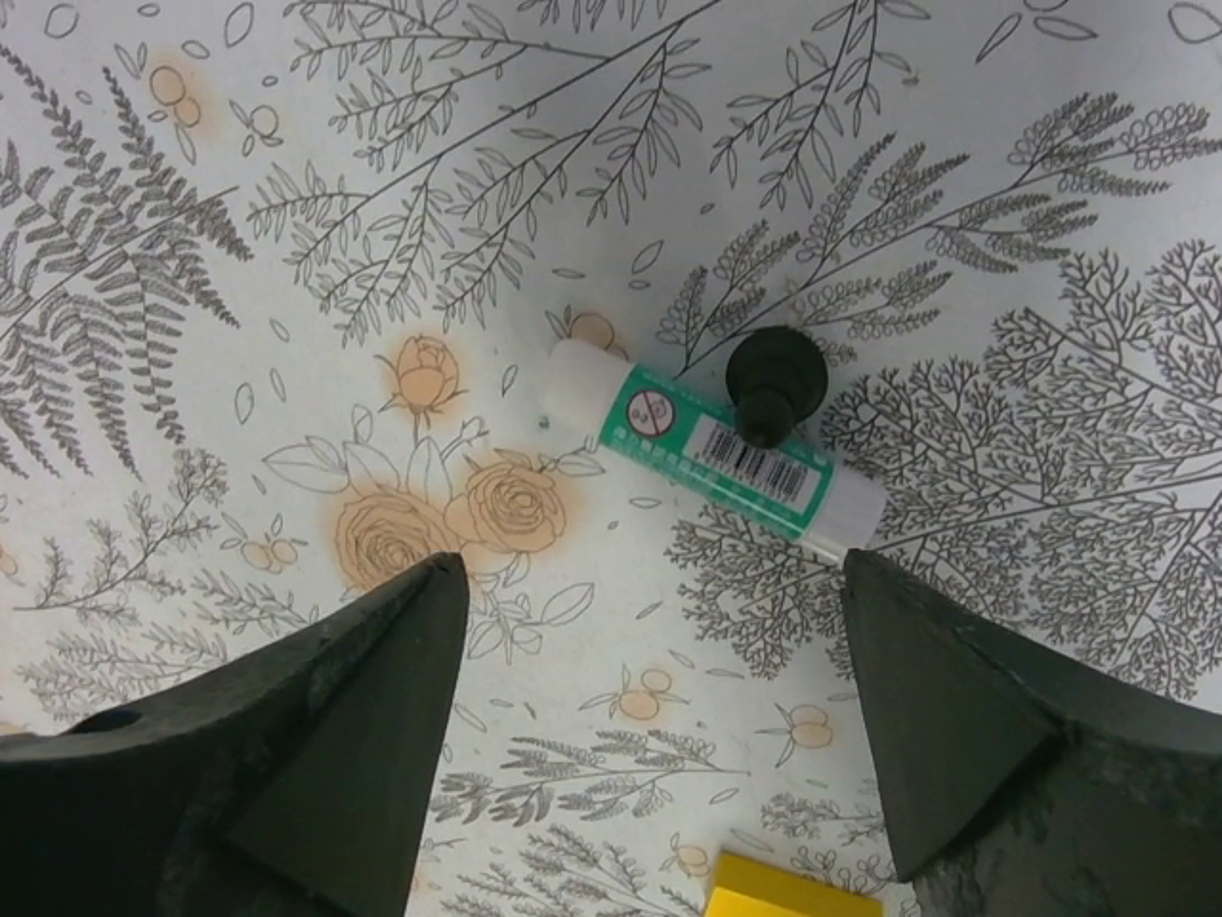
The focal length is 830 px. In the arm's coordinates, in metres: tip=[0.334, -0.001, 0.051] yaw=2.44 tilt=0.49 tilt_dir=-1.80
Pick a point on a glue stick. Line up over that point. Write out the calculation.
Glue stick: at (787, 488)
Where the gripper would land: (686, 495)
Gap right in the image ≈ 0.020 m
Gap up in the image ≈ 0.004 m
Image right, in the arm's axes = (cos(yaw), sin(yaw)) = (cos(2.44), sin(2.44)) = (-0.764, 0.645)
Image up, in the arm's axes = (-sin(yaw), cos(yaw)) = (-0.645, -0.764)
Move = gap right × image right + gap up × image up = 0.020 × (-0.764, 0.645) + 0.004 × (-0.645, -0.764) = (-0.018, 0.010) m
Target = tip + move = (0.334, -0.001) + (-0.018, 0.010) = (0.316, 0.009) m
Length of the move = √((-0.018)² + 0.010²) = 0.021 m
Lined up already (within 0.02 m)? 0.021 ≥ 0.02, so no
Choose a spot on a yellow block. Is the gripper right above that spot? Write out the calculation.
Yellow block: at (758, 879)
Where the gripper would land: (686, 495)
Gap right in the image ≈ 0.019 m
Gap up in the image ≈ -0.134 m
Image right, in the arm's axes = (cos(yaw), sin(yaw)) = (cos(2.44), sin(2.44)) = (-0.764, 0.645)
Image up, in the arm's axes = (-sin(yaw), cos(yaw)) = (-0.645, -0.764)
Move = gap right × image right + gap up × image up = 0.019 × (-0.764, 0.645) + (-0.134) × (-0.645, -0.764) = (0.072, 0.115) m
Target = tip + move = (0.334, -0.001) + (0.072, 0.115) = (0.406, 0.114) m
Length of the move = √(0.072² + 0.115²) = 0.136 m
Lined up (within 0.02 m)? 0.136 ≥ 0.02, so no
